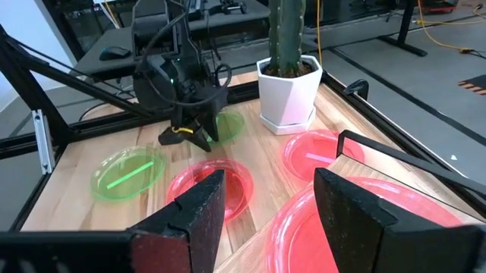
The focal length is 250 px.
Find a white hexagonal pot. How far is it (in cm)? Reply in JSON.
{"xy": [287, 94], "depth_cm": 49.7}
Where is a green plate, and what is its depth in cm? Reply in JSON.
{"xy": [129, 171], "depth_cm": 53.5}
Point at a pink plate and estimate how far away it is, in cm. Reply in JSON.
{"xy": [299, 253], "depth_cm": 20.0}
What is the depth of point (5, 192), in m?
0.532
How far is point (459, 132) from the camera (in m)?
1.789
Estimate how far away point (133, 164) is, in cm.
55.1
